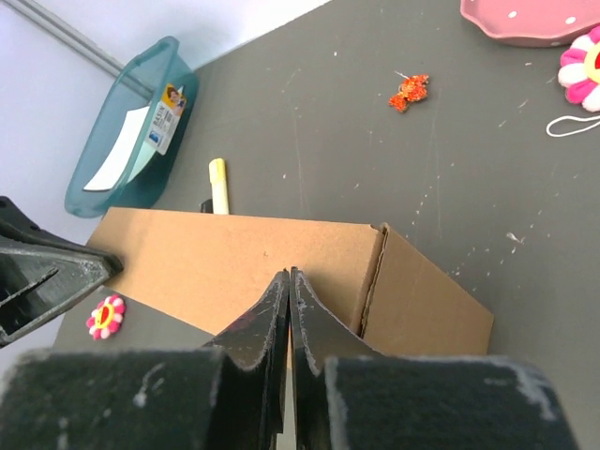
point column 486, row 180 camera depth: 0.308 meters
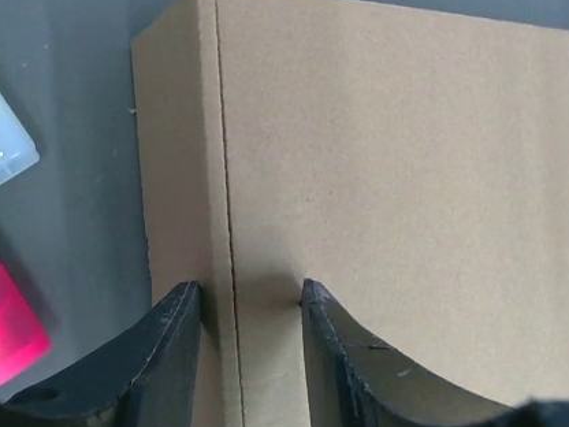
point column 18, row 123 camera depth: 0.159 meters
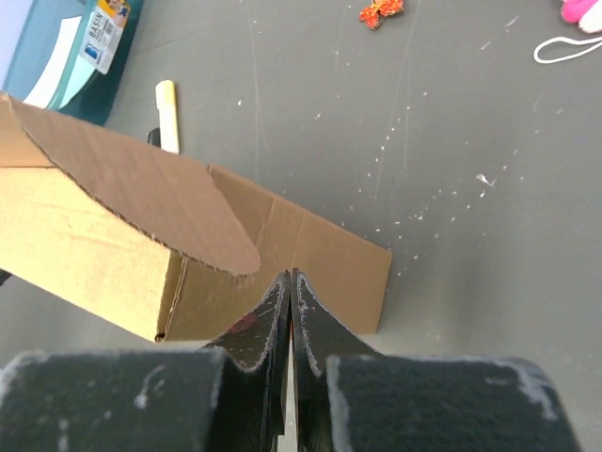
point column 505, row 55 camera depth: 0.262 meters
